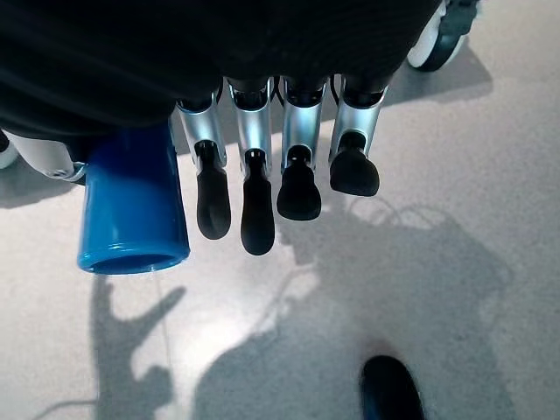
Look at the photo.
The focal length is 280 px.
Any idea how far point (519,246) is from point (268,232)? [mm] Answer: 437 mm
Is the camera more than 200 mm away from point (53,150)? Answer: nope
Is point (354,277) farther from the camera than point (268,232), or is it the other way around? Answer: point (354,277)
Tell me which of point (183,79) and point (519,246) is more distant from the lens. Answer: point (519,246)
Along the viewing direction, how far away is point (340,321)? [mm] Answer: 379 mm
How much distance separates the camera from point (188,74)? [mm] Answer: 77 mm
